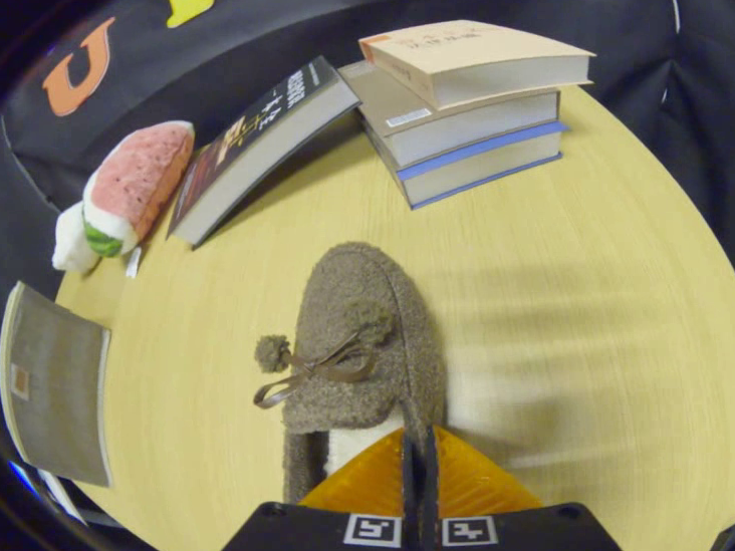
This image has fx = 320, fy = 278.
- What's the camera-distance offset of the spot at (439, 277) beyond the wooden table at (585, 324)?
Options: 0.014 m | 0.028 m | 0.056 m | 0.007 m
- 0.056 m
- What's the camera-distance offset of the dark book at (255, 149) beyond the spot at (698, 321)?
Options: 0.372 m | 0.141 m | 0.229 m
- 0.141 m
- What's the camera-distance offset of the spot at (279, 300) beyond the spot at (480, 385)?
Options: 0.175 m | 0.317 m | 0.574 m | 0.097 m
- 0.097 m
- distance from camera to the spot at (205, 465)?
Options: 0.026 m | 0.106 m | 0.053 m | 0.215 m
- 0.215 m
